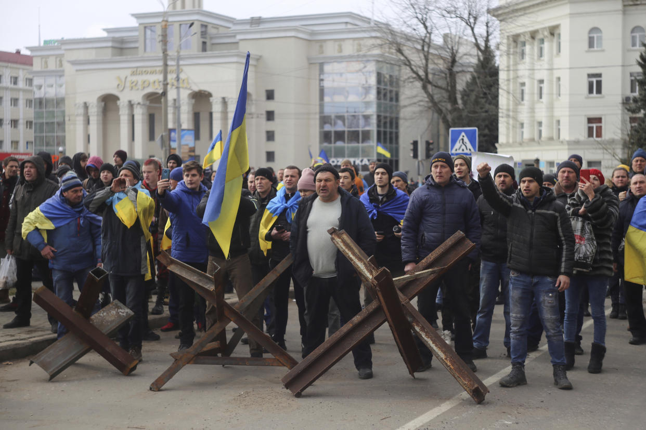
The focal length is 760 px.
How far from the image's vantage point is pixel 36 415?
20.5ft

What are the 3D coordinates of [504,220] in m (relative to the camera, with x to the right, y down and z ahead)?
(1.97, 0.06, 8.27)

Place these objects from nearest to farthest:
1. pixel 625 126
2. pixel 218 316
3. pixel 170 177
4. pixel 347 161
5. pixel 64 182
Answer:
pixel 218 316, pixel 64 182, pixel 170 177, pixel 347 161, pixel 625 126

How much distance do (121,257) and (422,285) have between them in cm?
336

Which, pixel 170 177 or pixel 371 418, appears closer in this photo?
pixel 371 418

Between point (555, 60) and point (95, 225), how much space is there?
56.1 metres

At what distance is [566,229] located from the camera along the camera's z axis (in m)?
7.04

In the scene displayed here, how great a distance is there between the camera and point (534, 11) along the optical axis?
60.5 metres

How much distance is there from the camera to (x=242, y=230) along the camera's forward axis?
8328 mm

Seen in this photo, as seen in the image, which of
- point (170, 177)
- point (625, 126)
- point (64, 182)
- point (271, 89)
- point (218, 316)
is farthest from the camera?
point (271, 89)

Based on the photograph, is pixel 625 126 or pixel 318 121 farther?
pixel 318 121

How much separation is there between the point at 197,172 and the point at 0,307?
13.7 feet

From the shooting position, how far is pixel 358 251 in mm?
6684

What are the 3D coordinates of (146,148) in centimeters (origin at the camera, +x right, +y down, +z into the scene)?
(-1771, -665, 7650)

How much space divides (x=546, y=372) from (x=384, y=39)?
1337 inches

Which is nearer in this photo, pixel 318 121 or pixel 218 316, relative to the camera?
pixel 218 316

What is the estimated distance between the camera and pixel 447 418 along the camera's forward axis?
19.7 ft

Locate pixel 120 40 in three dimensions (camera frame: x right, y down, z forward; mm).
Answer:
(-20828, -17987, 78625)

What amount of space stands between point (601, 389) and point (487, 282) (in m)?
1.76

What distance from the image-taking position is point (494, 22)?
39.8 metres

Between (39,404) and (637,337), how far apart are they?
6739mm

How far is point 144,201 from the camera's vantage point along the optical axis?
820cm

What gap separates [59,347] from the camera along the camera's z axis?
24.0 ft
